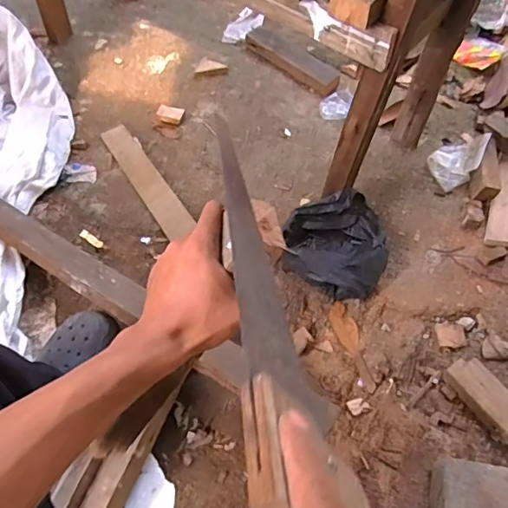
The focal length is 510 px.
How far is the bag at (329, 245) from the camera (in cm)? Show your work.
Endpoints: (341, 191), (341, 301)
Actual size ≈ 20.7 cm
Size in the image = 301 - 191 = 110 px
Depth = focal length · actual size / size in the image = 510 · 20.7 / 110 = 96.0 cm
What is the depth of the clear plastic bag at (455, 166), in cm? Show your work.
Endpoints: (429, 172), (491, 134)
Actual size ≈ 15.8 cm
Size in the image = √((491 - 429)² + (172 - 134)²) = 73 px
Depth = focal length · actual size / size in the image = 510 · 15.8 / 73 = 110.4 cm
